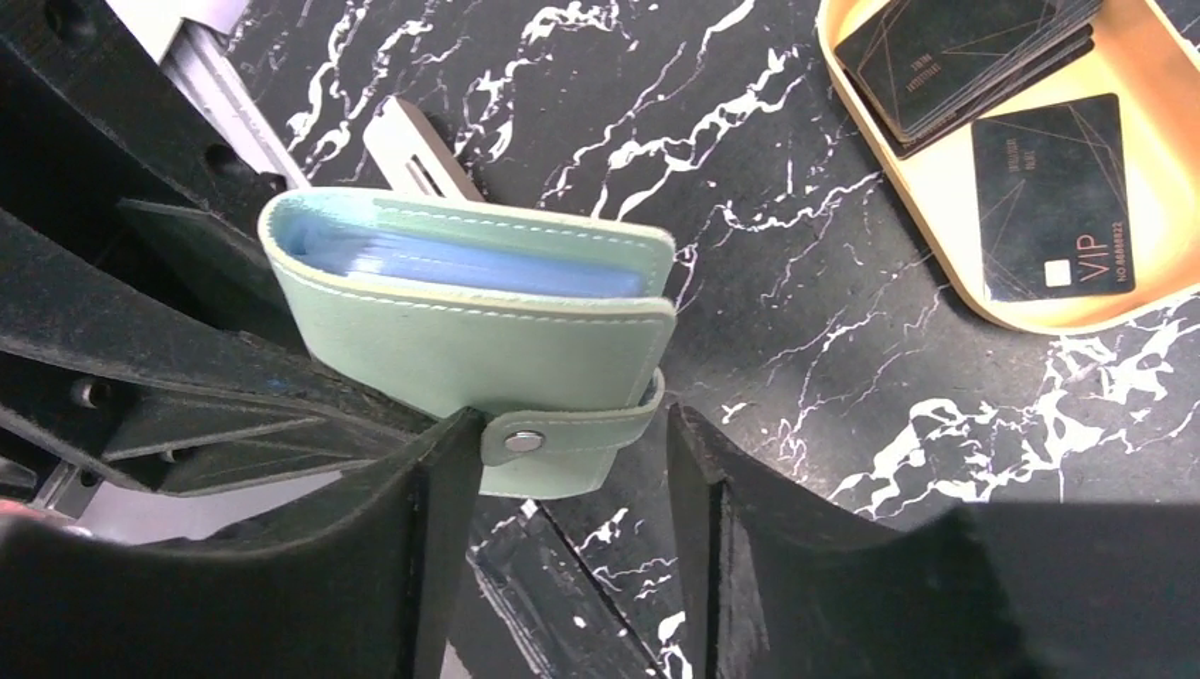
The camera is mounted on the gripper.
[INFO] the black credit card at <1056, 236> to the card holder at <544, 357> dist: 0.259 m
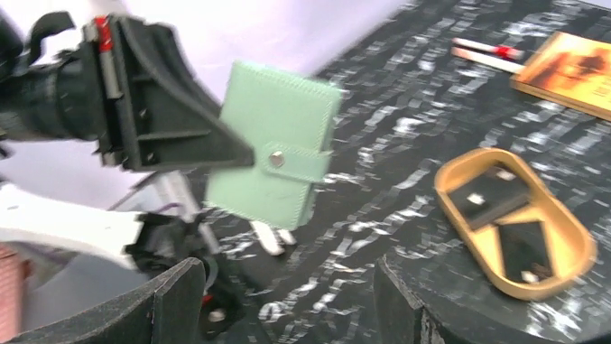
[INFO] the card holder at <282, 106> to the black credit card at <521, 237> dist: 0.351 m
